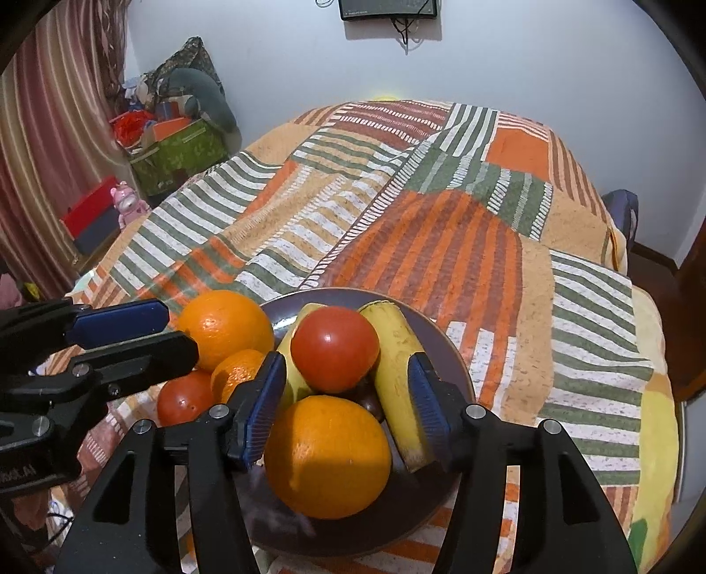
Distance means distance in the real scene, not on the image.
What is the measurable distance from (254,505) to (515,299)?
241mm

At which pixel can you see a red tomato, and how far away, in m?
(334, 349), 0.125 m

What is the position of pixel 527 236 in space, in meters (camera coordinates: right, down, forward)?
(0.227, -0.071, 0.282)

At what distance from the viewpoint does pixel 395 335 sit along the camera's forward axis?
15.3 centimetres

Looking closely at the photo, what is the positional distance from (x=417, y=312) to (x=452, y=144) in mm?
337

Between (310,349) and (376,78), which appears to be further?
(376,78)

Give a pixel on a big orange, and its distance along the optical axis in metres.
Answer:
(328,457), 0.099 metres

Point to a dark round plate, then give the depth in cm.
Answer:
(455, 358), 16.2 cm

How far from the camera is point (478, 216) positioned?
281 millimetres

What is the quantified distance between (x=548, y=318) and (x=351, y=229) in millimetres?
212

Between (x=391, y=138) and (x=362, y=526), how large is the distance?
0.485 m

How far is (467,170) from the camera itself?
329mm

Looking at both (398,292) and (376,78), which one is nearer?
(398,292)

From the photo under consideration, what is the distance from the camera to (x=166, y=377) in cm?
8.1

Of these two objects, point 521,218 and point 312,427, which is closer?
point 312,427

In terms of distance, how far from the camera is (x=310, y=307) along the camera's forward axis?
18.6 cm

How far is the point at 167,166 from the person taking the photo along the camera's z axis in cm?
106.5

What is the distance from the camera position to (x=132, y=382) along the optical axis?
0.212 ft

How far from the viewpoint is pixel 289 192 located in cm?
35.6

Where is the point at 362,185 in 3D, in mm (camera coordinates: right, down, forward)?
(20, -127, 305)
